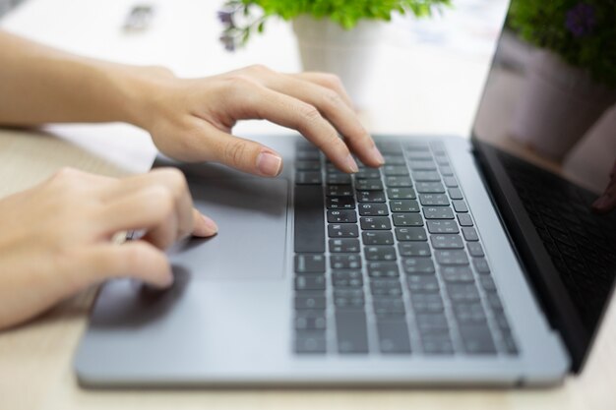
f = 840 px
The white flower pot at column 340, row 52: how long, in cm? Around 7.5 cm long.
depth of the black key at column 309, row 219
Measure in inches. It's roughly 21.0 in from the lens.
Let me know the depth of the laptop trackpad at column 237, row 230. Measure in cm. I'd estimate 52.2 cm.
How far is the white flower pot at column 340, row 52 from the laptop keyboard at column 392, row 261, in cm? That's roughly 23.1 cm.
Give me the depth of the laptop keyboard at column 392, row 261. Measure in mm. I'd say 495 mm.
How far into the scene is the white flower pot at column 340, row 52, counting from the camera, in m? That's 0.667 m.
